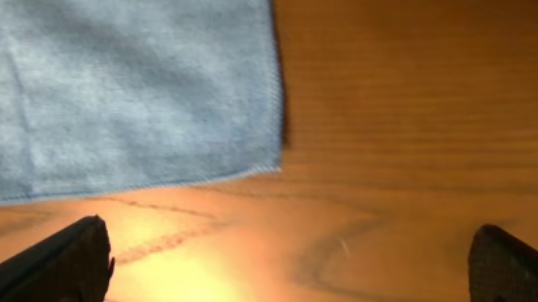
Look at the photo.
* **camera range to the cloth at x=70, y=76:** 25.4 centimetres
* **the cloth L/R of the jaws:** left
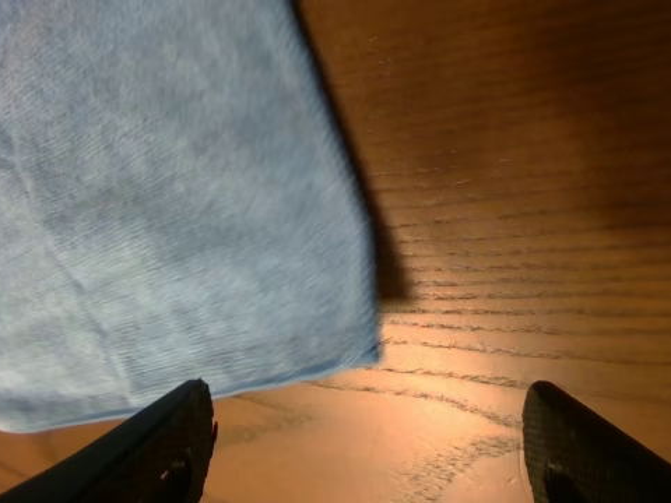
* **camera range to the cloth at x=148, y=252:** 19.1 centimetres
* **the cloth L/R of the jaws:** left
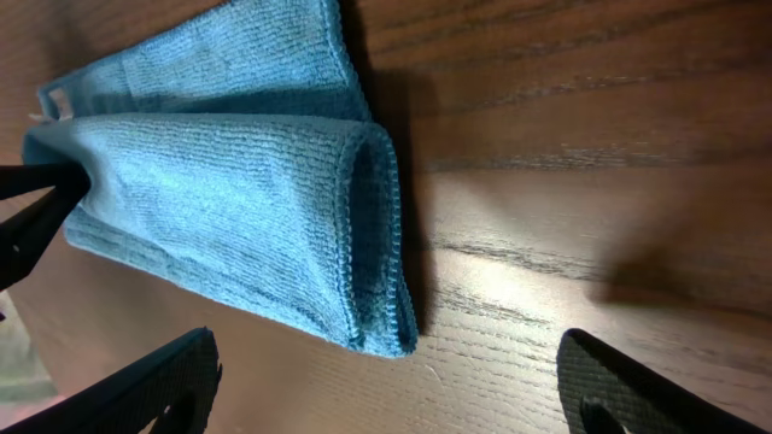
* **camera range to the small white tag at x=57, y=95:** 25.8 centimetres
* **the small white tag at x=57, y=95 L/R of the jaws:** left
